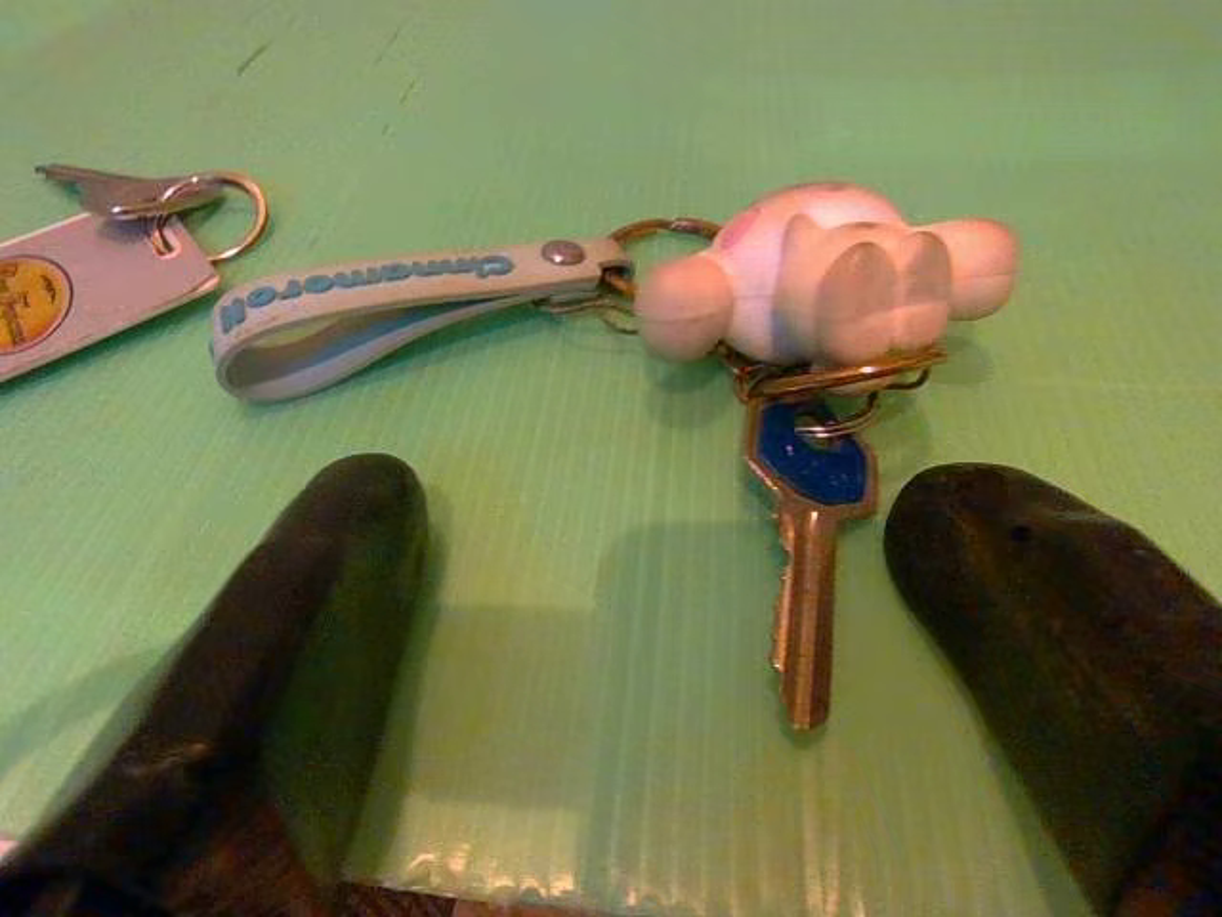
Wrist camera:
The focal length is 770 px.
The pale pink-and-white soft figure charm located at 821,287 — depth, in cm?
That's 9.5cm.

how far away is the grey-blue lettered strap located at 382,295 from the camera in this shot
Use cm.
About 11.6cm from the camera.

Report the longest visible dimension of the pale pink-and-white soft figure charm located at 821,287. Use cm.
Maybe 5.3cm.

